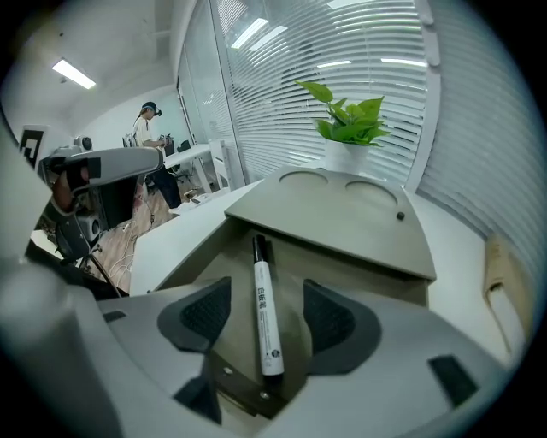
Prompt: Camera-to-black cap at 259,249 range, in cm?
Response: 14.5

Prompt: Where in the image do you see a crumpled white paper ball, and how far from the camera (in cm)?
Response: Crumpled white paper ball not visible.

